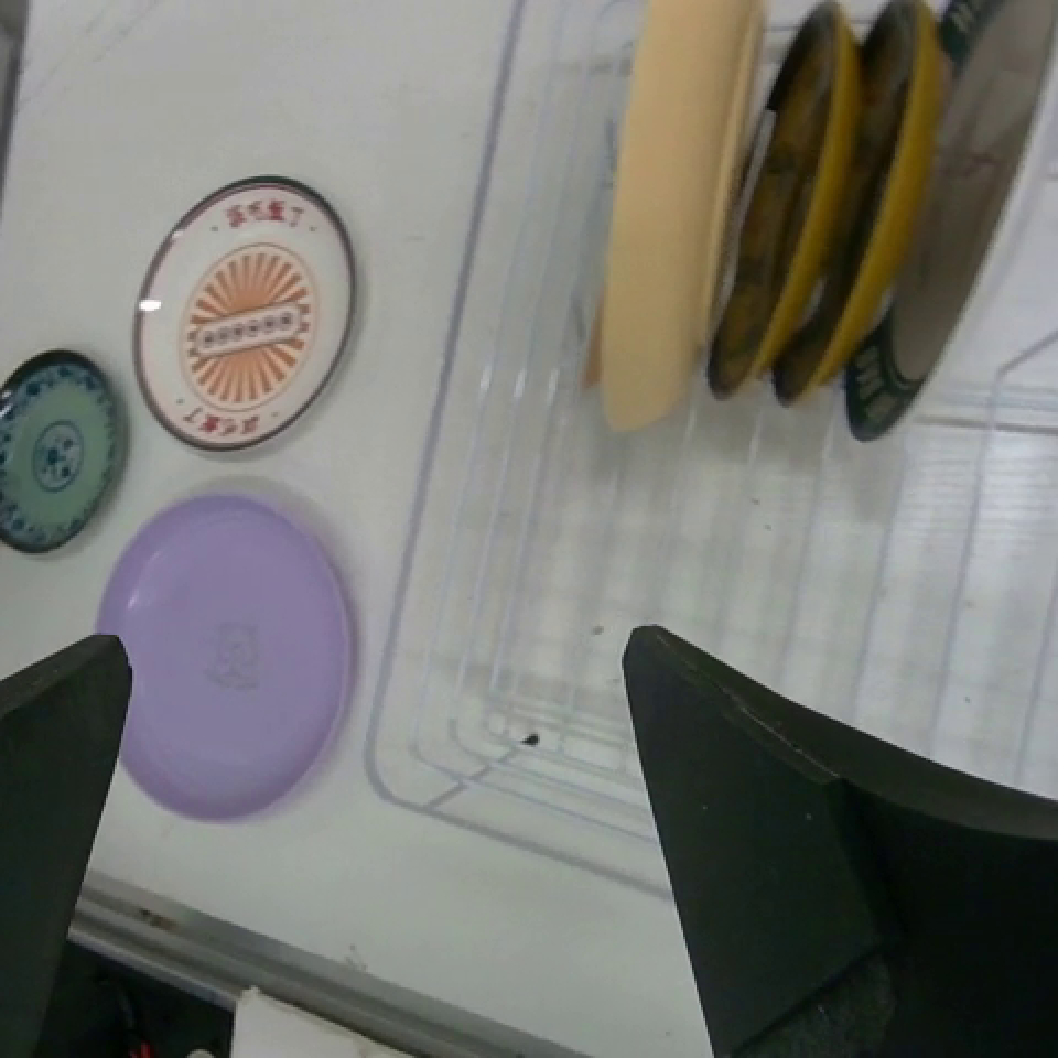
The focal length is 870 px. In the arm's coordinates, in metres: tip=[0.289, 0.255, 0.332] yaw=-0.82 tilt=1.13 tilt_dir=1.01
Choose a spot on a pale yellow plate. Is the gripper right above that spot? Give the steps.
Pale yellow plate: pixel (677, 199)
Going straight down, the gripper lands at: (710, 677)
Error right in the image ≈ 0.037 m (measured in the arm's xy plane; from this camera angle, the point appears left of the landing spot)
Error up in the image ≈ 0.129 m
Image right, in the arm's axes = (cos(yaw), sin(yaw)) = (cos(-0.82), sin(-0.82)) = (0.682, -0.731)
Image up, in the arm's axes = (-sin(yaw), cos(yaw)) = (0.731, 0.682)
Move = error right × image right + error up × image up = 0.037 × (0.682, -0.731) + 0.129 × (0.731, 0.682) = (0.120, 0.061) m
Target = tip + move = (0.289, 0.255) + (0.120, 0.061) = (0.409, 0.316) m
Length of the move = √(0.120² + 0.061²) = 0.135 m
Lined up (within 0.02 m)? 0.135 ≥ 0.02, so no
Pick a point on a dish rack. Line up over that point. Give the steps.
Dish rack: pixel (732, 638)
Going straight down, the gripper lands at: (710, 677)
Error right in the image ≈ 0.011 m
Error up in the image ≈ 0.018 m
Image right, in the arm's axes = (cos(yaw), sin(yaw)) = (cos(-0.82), sin(-0.82)) = (0.682, -0.731)
Image up, in the arm's axes = (-sin(yaw), cos(yaw)) = (0.731, 0.682)
Move = error right × image right + error up × image up = 0.011 × (0.682, -0.731) + 0.018 × (0.731, 0.682) = (0.021, 0.004) m
Target = tip + move = (0.289, 0.255) + (0.021, 0.004) = (0.310, 0.259) m
Length of the move = √(0.021² + 0.004²) = 0.021 m
Lined up before moving (within 0.02 m)? 0.021 ≥ 0.02, so no
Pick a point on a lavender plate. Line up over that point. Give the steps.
Lavender plate: pixel (225, 653)
Going straight down, the gripper lands at: (710, 677)
Error right in the image ≈ -0.287 m
Error up in the image ≈ 0.020 m
Image right, in the arm's axes = (cos(yaw), sin(yaw)) = (cos(-0.82), sin(-0.82)) = (0.682, -0.731)
Image up, in the arm's axes = (-sin(yaw), cos(yaw)) = (0.731, 0.682)
Move = error right × image right + error up × image up = -0.287 × (0.682, -0.731) + 0.020 × (0.731, 0.682) = (-0.181, 0.223) m
Target = tip + move = (0.289, 0.255) + (-0.181, 0.223) = (0.108, 0.478) m
Length of the move = √((-0.181)² + 0.223²) = 0.287 m
Lined up before moving (within 0.02 m)? 0.287 ≥ 0.02, so no
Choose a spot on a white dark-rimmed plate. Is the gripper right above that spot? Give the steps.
White dark-rimmed plate: pixel (997, 111)
Going straight down, the gripper lands at: (710, 677)
Error right in the image ≈ 0.117 m
Error up in the image ≈ 0.148 m
Image right, in the arm's axes = (cos(yaw), sin(yaw)) = (cos(-0.82), sin(-0.82)) = (0.682, -0.731)
Image up, in the arm's axes = (-sin(yaw), cos(yaw)) = (0.731, 0.682)
Move = error right × image right + error up × image up = 0.117 × (0.682, -0.731) + 0.148 × (0.731, 0.682) = (0.188, 0.015) m
Target = tip + move = (0.289, 0.255) + (0.188, 0.015) = (0.477, 0.270) m
Length of the move = √(0.188² + 0.015²) = 0.189 m
Lined up (within 0.02 m)? 0.189 ≥ 0.02, so no
